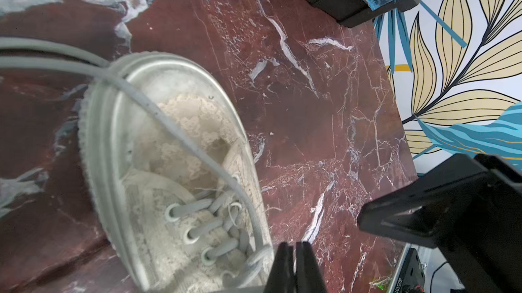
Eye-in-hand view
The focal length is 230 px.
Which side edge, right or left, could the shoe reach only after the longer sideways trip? right
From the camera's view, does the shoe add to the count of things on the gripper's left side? yes
